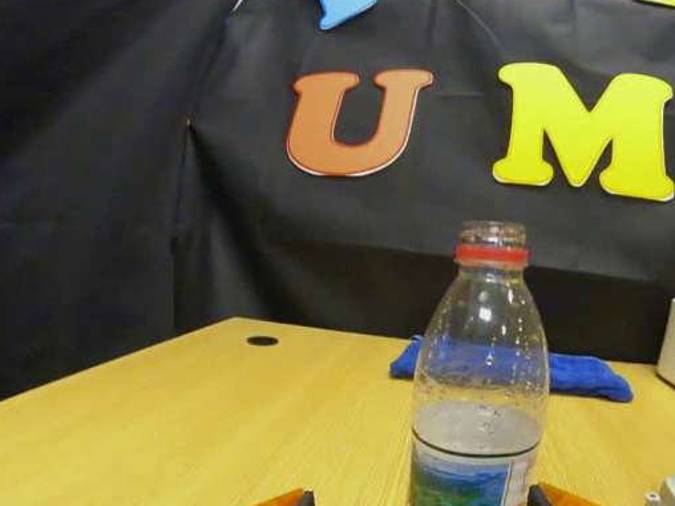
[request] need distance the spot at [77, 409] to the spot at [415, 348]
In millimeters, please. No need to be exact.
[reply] 437 millimetres.
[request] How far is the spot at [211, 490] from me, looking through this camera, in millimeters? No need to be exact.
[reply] 228 millimetres.
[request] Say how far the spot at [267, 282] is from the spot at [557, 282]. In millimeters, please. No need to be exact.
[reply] 503 millimetres.
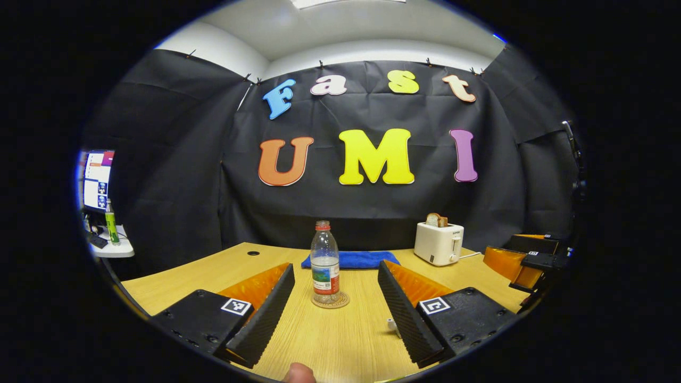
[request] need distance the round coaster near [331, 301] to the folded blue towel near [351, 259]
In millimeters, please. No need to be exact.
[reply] 240 millimetres.
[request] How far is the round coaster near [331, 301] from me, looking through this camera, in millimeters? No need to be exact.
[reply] 277 millimetres.
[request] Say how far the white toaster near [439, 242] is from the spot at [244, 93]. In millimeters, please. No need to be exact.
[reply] 1366 millimetres.
